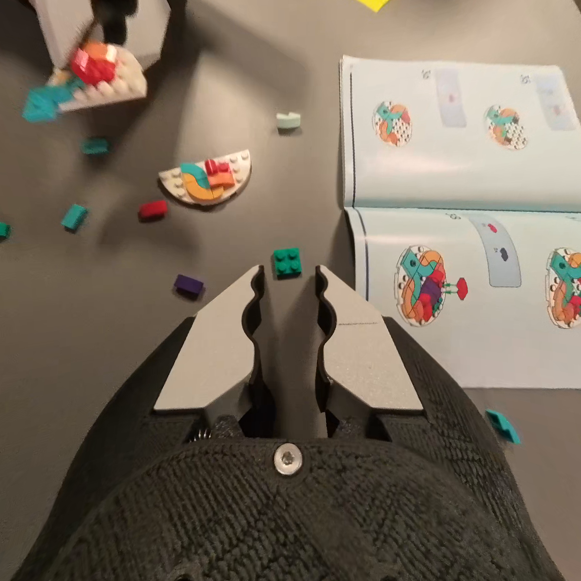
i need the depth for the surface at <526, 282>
~5.2 inches
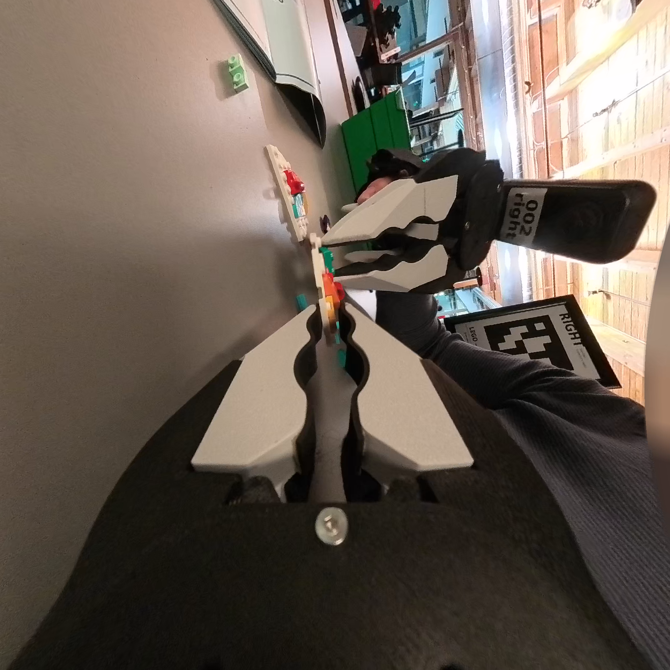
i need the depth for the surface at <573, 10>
~154.2 inches
